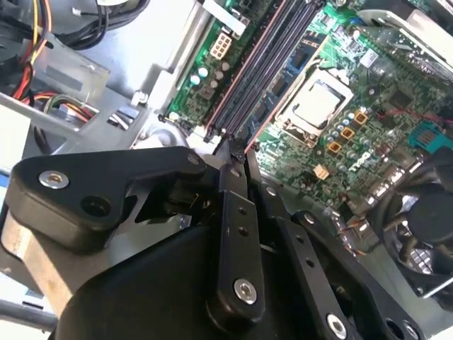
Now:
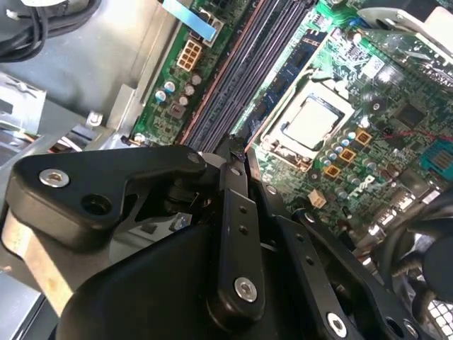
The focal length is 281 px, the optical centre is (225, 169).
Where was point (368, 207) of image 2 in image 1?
[364, 181]
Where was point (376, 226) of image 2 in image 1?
[371, 198]
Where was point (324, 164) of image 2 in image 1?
[327, 141]
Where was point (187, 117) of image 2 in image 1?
[215, 98]
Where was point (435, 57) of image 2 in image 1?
[415, 47]
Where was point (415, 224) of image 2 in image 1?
[402, 189]
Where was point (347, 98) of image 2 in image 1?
[347, 84]
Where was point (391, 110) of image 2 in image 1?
[384, 95]
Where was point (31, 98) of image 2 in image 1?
[97, 77]
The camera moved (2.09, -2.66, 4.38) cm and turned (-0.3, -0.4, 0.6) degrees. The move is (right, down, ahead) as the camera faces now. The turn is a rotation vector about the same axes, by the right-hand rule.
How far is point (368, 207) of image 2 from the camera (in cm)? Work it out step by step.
In image 1: (364, 181)
Lens distortion: small
Corrected for the turn = (364, 181) rotated by (0.3, 0.4, -0.6) degrees = (367, 178)
Parallax in y = 178 - 207 = -29 px
Pixels from centre = 178 - 169 = 9 px
Depth = (focal length × move down - pixels from centre × move ahead) / parallax = (281 × (-2.66) - 9 × 4.38) / (-29) = (-747.46 - 39.42) / (-29) = -786.88 / (-29) = 27.1 cm
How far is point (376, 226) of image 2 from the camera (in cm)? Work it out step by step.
In image 1: (371, 198)
Lens distortion: small
Corrected for the turn = (371, 198) rotated by (0.3, 0.4, -0.6) degrees = (374, 195)
Parallax in y = 195 - 226 = -31 px
Pixels from centre = 195 - 169 = 26 px
Depth = (focal length × move down - pixels from centre × move ahead) / parallax = (281 × (-2.66) - 26 × 4.38) / (-31) = (-747.46 - 113.88) / (-31) = -861.34 / (-31) = 27.8 cm
